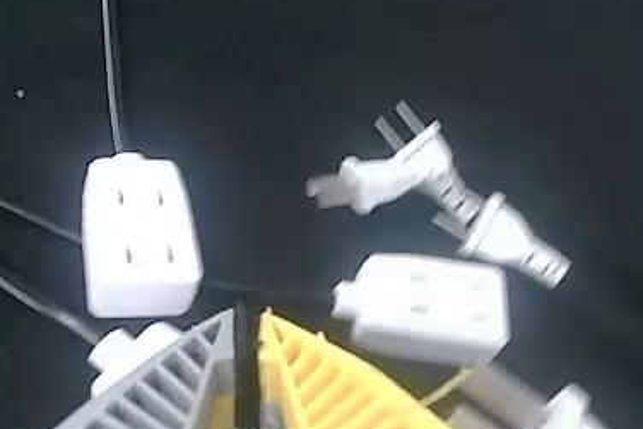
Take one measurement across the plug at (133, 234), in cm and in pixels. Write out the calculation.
True span ≈ 3.2 cm
Edges: (82, 237), (193, 232)
Span in pixels = sqrt((193 - 82)^2 + (237 - 232)^2) = 111 px
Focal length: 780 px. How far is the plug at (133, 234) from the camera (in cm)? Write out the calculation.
Distance from the camera = focal length * true span / span in pixels = 780 * 3.2 / 111 = 22.5 cm
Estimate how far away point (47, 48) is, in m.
0.280
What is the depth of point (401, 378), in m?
0.252
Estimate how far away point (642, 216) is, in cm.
32.5
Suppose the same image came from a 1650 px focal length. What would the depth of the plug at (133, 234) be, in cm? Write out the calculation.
Distance from the camera = focal length * true span / span in pixels = 1650 * 3.2 / 111 = 47.6 cm
